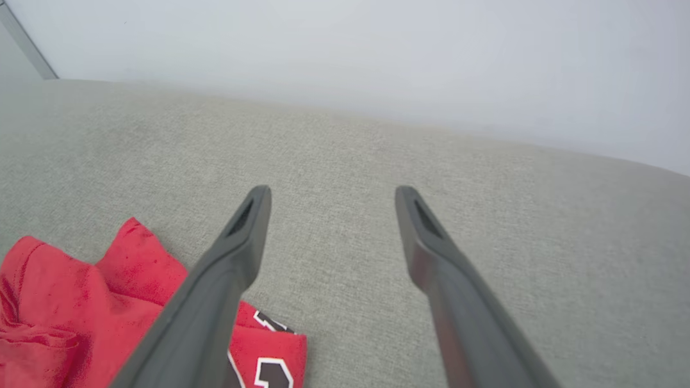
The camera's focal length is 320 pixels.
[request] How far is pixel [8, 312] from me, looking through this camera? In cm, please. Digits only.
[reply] 18.7
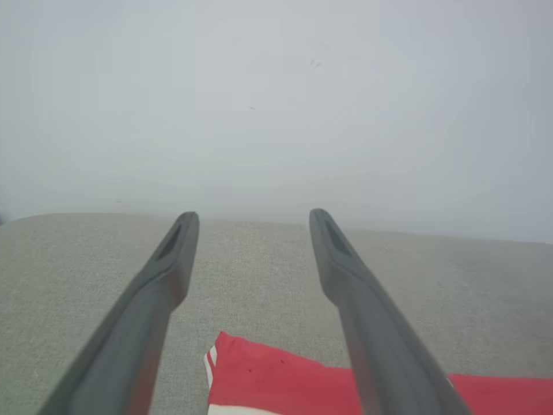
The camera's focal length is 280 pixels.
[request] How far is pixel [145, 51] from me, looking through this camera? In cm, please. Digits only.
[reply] 47.9
